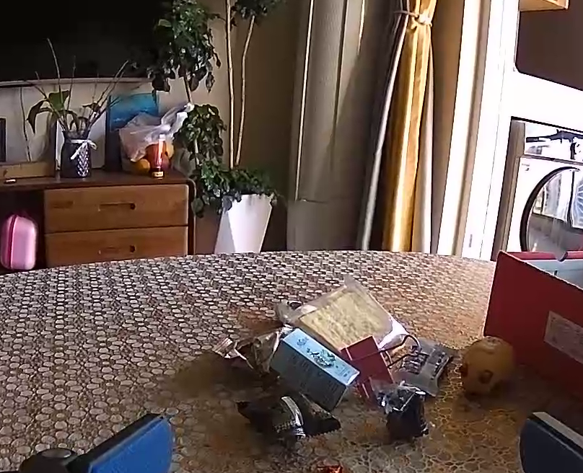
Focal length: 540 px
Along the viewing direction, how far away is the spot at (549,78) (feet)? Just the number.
7.8

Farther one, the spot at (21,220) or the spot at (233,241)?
spot at (233,241)

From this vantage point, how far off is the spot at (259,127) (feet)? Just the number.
6.6

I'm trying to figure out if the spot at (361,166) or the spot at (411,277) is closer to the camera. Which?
spot at (411,277)

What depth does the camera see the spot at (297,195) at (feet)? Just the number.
6.6

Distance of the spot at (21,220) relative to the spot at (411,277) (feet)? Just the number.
4.5

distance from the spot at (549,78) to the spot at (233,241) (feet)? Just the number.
5.7

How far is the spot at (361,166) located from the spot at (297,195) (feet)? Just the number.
0.9

